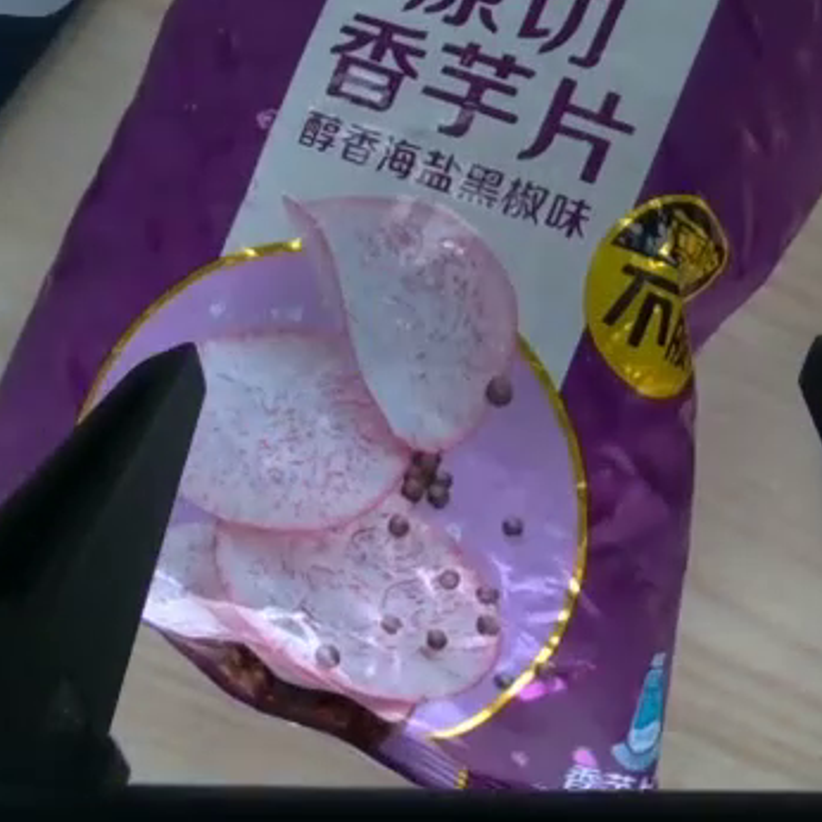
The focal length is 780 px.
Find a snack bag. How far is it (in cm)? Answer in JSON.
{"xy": [462, 181], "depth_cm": 13.8}
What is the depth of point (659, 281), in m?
0.141
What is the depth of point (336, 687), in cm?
14.5
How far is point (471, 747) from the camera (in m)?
0.149
